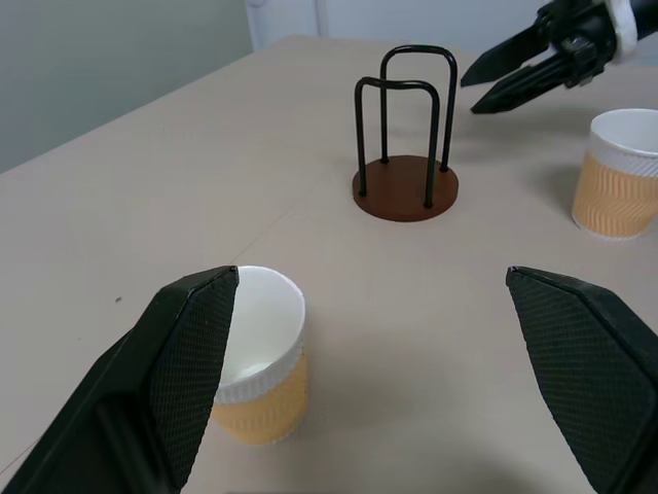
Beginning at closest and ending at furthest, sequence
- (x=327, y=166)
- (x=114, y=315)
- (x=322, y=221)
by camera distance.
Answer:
(x=114, y=315)
(x=322, y=221)
(x=327, y=166)

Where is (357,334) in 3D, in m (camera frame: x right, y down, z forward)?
(0.020, 0.061, 0.287)

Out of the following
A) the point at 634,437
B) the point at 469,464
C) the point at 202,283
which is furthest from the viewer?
the point at 469,464

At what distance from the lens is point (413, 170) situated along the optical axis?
415 mm

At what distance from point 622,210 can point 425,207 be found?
0.150 meters

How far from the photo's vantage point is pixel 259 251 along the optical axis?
0.362m

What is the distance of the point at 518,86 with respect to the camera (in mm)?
322

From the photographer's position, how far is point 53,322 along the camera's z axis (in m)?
0.327

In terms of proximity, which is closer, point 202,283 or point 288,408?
point 202,283

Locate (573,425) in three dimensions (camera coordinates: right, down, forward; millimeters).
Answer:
(47, 34, 77)

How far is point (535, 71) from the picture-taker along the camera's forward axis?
317 mm

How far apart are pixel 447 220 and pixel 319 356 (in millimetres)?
173

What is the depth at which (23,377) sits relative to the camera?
0.291 metres

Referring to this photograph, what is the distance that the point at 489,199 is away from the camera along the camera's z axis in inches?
14.85

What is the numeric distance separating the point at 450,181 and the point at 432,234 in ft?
0.239

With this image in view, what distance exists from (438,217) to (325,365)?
0.579 feet

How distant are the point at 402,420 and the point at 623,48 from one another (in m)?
0.309

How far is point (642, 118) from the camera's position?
307 mm

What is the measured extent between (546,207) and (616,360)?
336 millimetres

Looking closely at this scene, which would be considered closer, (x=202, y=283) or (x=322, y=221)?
(x=202, y=283)

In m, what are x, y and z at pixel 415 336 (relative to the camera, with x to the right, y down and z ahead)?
(0.060, 0.061, 0.281)

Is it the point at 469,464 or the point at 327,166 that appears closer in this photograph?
the point at 469,464

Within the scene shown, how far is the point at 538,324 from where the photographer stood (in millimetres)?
90
